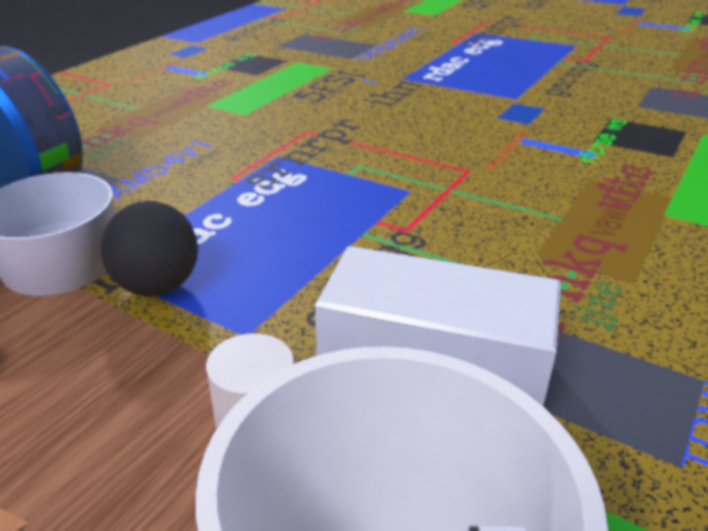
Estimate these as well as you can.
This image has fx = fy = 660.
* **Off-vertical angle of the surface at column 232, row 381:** 90 degrees
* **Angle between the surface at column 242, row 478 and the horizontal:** 79 degrees
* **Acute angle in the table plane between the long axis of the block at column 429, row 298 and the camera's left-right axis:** 16 degrees
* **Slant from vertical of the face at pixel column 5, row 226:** 7 degrees
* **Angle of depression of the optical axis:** 34 degrees
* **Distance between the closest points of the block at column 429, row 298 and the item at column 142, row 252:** 69 millimeters
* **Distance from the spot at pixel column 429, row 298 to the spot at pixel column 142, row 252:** 120 millimeters
